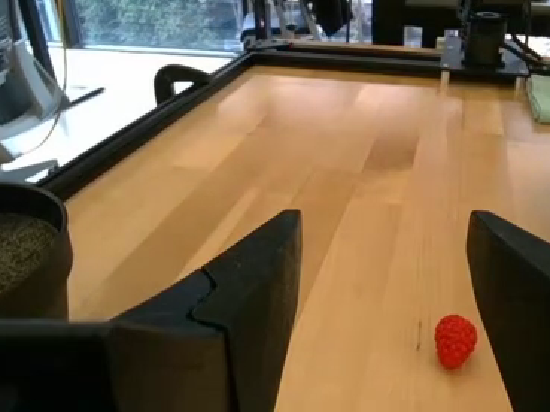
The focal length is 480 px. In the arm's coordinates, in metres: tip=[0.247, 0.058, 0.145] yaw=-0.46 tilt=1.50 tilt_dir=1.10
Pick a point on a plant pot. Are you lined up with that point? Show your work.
Plant pot: at (33, 299)
Where the gripper would land, going straight down: below the image
Gap right in the image: about -0.152 m
Gap up in the image: about 0.081 m
Image right, in the arm's axes = (cos(yaw), sin(yaw)) = (cos(-0.46), sin(-0.46)) = (0.896, -0.444)
Image up, in the arm's axes = (-sin(yaw), cos(yaw)) = (0.444, 0.896)
Move = gap right * image right + gap up * image up = -0.152 * (0.896, -0.444) + 0.081 * (0.444, 0.896) = (-0.100, 0.140) m
Goal = tip + move = (0.247, 0.058) + (-0.100, 0.140) = (0.147, 0.198) m
Length of the move = sqrt((-0.100)^2 + 0.140^2) = 0.172 m
Lined up (within 0.02 m)? 0.172 >= 0.02, so no
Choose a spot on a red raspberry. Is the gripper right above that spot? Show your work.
Red raspberry: at (456, 336)
Where the gripper would land, going straight down: below the image
Gap right in the image: about 0.059 m
Gap up in the image: about 0.121 m
Image right, in the arm's axes = (cos(yaw), sin(yaw)) = (cos(-0.46), sin(-0.46)) = (0.896, -0.444)
Image up, in the arm's axes = (-sin(yaw), cos(yaw)) = (0.444, 0.896)
Move = gap right * image right + gap up * image up = 0.059 * (0.896, -0.444) + 0.121 * (0.444, 0.896) = (0.107, 0.082) m
Goal = tip + move = (0.247, 0.058) + (0.107, 0.082) = (0.354, 0.140) m
Length of the move = sqrt(0.107^2 + 0.082^2) = 0.135 m
Lined up (within 0.02 m)? 0.135 >= 0.02, so no
